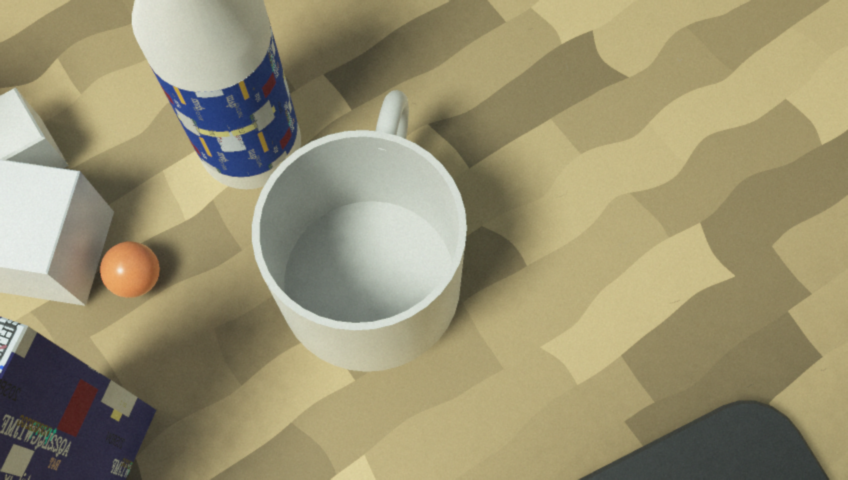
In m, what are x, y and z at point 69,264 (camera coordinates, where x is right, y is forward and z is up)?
(-0.166, 0.431, -0.011)

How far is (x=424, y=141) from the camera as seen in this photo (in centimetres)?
48.8

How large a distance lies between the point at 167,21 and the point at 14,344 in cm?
13.5

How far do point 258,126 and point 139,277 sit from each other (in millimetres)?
93

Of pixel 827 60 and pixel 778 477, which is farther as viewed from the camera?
pixel 827 60

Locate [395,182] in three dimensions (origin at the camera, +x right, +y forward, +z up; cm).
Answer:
(-1.4, 44.4, 2.8)

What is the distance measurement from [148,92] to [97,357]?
0.481 feet

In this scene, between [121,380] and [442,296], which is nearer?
[442,296]

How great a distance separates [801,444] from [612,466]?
8.8 cm

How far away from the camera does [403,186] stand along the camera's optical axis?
1.459 feet

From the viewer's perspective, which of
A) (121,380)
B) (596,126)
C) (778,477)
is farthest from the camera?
(596,126)

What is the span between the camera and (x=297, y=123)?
47.7 cm

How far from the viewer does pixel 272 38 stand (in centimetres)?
39.8

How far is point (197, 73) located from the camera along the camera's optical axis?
0.371 m

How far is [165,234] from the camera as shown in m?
0.470

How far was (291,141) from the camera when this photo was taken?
0.466m

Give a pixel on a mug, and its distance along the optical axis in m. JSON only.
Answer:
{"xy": [363, 244], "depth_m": 0.464}

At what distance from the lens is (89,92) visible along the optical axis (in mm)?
499
